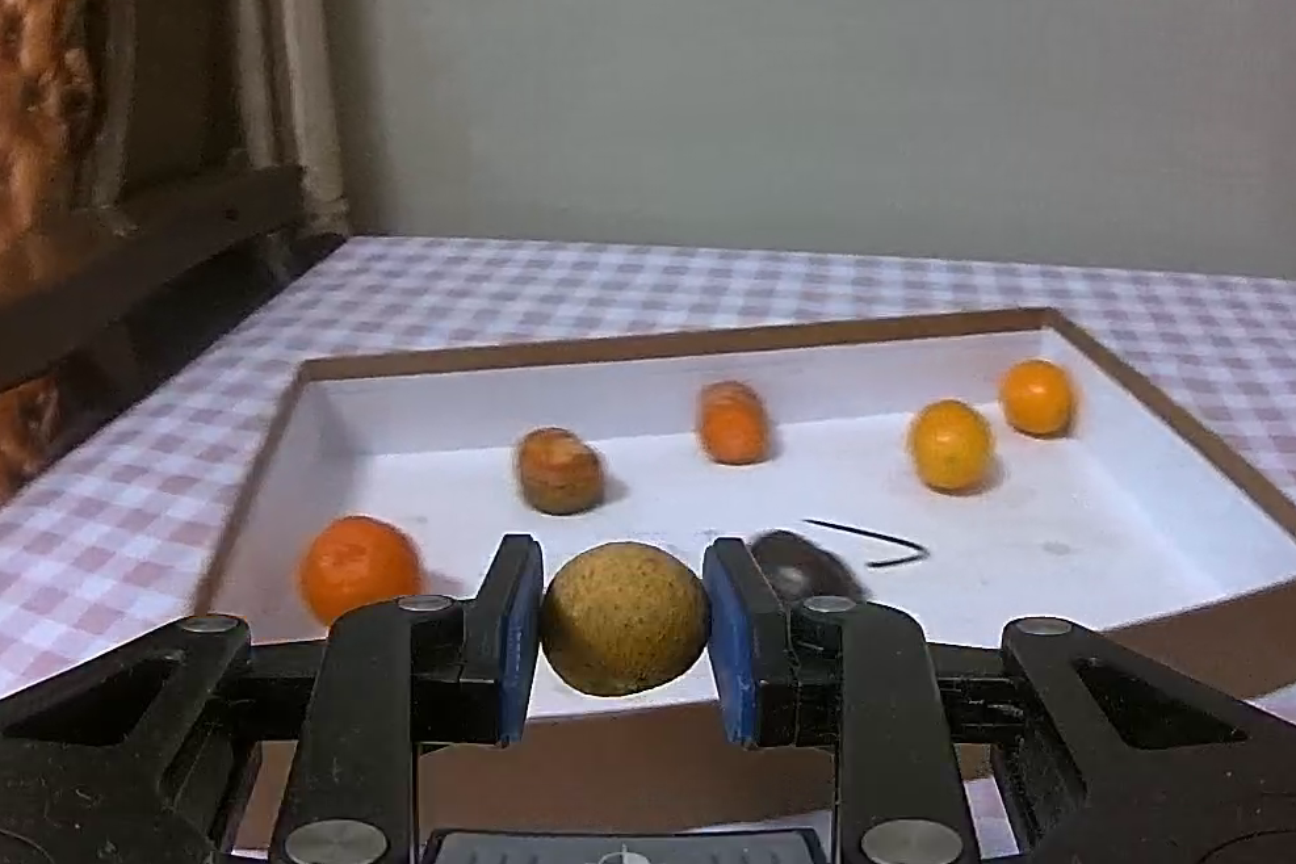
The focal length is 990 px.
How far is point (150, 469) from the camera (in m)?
0.398
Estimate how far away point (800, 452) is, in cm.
39.2
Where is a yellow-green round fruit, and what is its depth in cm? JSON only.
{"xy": [621, 624], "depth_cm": 12.9}
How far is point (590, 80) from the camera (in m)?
0.678
